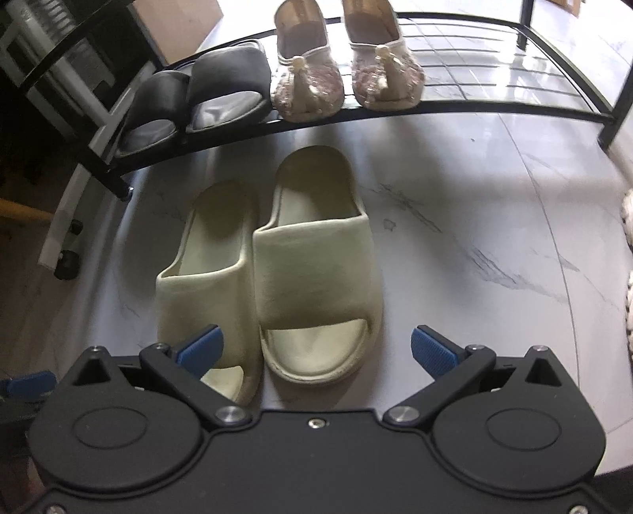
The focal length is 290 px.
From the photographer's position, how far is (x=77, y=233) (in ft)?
1.22

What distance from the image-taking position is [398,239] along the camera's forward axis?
264 mm

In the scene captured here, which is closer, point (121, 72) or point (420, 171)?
point (420, 171)

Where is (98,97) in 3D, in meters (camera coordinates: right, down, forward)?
(-0.405, -0.309, 0.364)

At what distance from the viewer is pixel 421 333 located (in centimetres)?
11.8

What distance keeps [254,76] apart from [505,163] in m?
0.30

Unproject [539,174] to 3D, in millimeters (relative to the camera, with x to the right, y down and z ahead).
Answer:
(257, -105, 261)

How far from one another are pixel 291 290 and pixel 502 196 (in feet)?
0.77

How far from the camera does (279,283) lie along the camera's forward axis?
21.6 centimetres

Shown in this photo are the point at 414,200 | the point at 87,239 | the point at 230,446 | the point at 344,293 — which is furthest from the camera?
the point at 87,239

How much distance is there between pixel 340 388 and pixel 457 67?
0.47 meters

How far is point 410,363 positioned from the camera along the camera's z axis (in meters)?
0.22

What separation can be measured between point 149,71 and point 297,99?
475 millimetres

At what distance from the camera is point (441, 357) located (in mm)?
99

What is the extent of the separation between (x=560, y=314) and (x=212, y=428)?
0.29 meters

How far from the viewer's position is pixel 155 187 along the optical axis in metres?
0.36

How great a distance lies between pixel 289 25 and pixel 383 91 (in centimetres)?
18.2

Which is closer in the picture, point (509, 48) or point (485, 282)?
point (485, 282)

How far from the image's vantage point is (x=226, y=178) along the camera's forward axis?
337 mm

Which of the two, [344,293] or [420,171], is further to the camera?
[420,171]

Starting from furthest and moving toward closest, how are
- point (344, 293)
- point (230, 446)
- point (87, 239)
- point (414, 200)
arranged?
point (87, 239)
point (414, 200)
point (344, 293)
point (230, 446)

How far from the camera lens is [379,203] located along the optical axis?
0.28 m

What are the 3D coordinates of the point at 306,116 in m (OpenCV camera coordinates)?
(-0.012, -0.137, 0.250)
